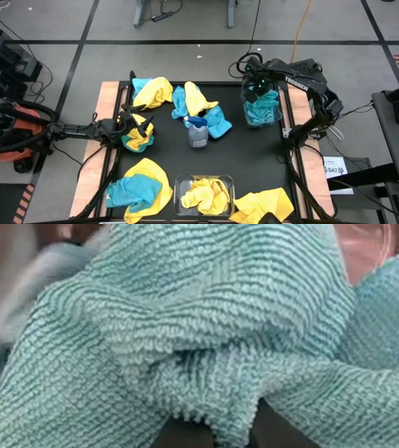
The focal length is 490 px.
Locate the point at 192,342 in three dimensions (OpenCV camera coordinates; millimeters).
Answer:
(-1, 1, 91)

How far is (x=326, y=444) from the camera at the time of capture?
9.9 centimetres

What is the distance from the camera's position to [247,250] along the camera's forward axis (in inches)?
3.95

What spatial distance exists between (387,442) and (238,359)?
0.115 ft

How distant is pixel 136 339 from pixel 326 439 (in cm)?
4.3

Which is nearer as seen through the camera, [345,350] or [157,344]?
[157,344]

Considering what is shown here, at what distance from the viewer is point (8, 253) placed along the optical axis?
221 millimetres

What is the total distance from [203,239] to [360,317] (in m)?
0.042

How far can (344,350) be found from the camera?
11.3 cm

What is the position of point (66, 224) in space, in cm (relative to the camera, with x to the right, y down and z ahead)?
(-6.2, -5.2, 22.4)

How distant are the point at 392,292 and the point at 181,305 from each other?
0.052 meters

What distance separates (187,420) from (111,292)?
0.032m

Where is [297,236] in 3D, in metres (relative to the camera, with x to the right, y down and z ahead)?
(0.021, -0.021, 0.103)

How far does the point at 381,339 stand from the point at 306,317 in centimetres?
2.2

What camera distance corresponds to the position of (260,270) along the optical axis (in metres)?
0.097

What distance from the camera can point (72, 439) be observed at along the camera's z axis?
0.095 m

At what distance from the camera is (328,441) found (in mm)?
99

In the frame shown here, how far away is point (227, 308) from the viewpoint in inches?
3.63

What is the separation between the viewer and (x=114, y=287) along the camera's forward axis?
10.6 centimetres
